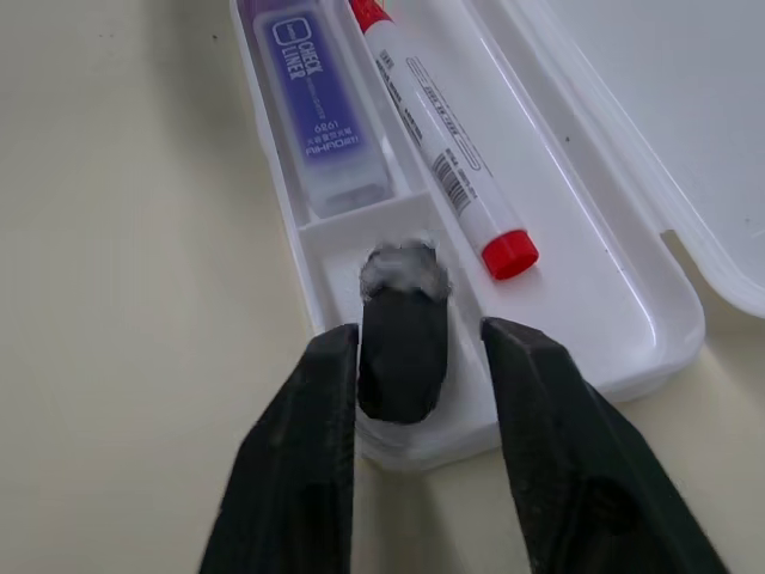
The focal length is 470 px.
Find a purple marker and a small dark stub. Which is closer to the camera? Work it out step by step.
Purple marker: at (313, 101), depth ≈ 14.4 cm
Small dark stub: at (405, 324), depth ≈ 9.9 cm
Comparison: 9.9 < 14.4
Closer to the camera: small dark stub
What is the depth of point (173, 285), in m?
0.14
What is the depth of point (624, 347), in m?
0.12
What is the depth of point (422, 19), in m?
0.18
